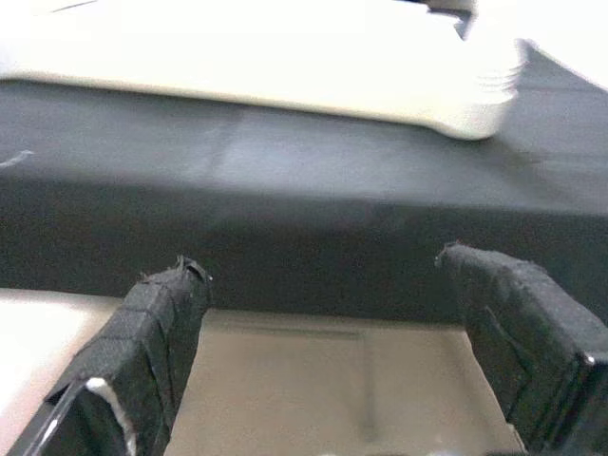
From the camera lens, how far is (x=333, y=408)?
0.813 m

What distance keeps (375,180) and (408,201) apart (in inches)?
1.04

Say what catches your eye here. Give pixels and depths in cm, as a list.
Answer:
- black cloth [286,190]: 22.3 cm

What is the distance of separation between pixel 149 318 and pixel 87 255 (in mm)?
193

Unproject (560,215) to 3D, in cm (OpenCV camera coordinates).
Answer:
(15.8, -0.8, 24.1)

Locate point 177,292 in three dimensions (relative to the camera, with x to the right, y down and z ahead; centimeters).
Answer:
(-2.8, 1.4, 8.3)

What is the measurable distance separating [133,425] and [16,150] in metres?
0.227

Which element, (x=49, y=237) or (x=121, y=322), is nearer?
(x=121, y=322)

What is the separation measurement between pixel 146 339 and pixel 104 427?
0.58 inches

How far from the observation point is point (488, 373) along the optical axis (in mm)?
83

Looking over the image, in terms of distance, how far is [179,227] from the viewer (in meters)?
0.223

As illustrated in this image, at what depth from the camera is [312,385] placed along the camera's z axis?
83.9cm

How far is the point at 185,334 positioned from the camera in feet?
0.281

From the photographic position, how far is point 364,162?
0.259 m

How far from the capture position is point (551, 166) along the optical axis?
29.1 centimetres

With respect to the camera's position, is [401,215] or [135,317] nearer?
[135,317]

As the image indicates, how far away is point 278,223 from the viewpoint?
0.723 feet
